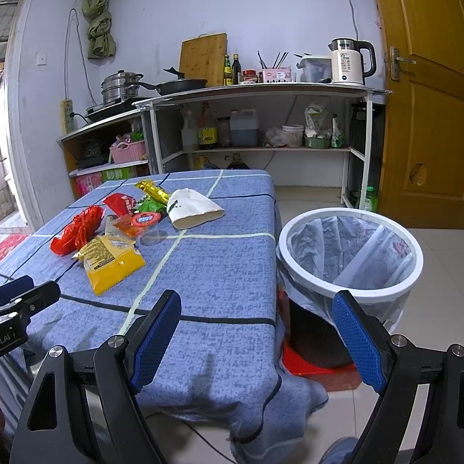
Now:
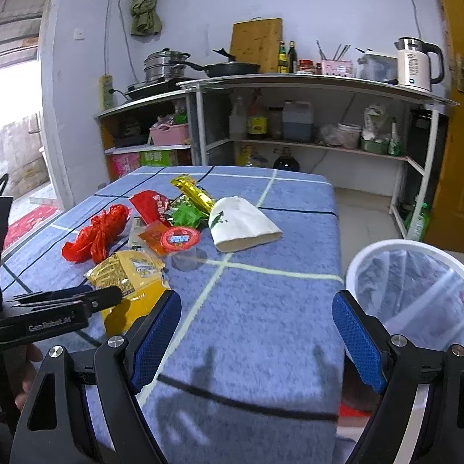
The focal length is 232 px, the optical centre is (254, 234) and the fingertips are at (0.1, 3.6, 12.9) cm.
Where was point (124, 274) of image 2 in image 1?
[105, 248]
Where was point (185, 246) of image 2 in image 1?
[149, 223]
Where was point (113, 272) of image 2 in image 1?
[96, 248]
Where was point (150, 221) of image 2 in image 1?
[121, 214]
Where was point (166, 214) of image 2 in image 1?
[133, 209]
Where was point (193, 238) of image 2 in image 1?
[155, 218]
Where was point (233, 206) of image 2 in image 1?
[185, 196]
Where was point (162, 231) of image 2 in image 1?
[131, 219]
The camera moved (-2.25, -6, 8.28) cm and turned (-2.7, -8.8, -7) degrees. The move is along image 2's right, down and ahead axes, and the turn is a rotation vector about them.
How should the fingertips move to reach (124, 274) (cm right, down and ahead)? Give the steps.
In image 1: (105, 248)
Lens distortion: too large to triangulate
Depth by eye ~ 22.1 cm
Right of the camera ~ -14.1 cm
Down from the camera ~ 4.3 cm
Offset = (right, down, depth) - fingertips = (-14.1, 4.3, 22.1) - (0.1, 3.6, 12.9) = (-14.2, 0.7, 9.2) cm
Between the fingers? no
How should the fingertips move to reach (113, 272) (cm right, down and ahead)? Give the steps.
In image 1: (96, 248)
Lens distortion: too large to triangulate
Depth by eye ~ 21.7 cm
Right of the camera ~ -15.4 cm
Down from the camera ~ 4.1 cm
Offset = (right, down, depth) - fingertips = (-15.4, 4.1, 21.7) - (0.1, 3.6, 12.9) = (-15.5, 0.5, 8.8) cm
Between the fingers? no
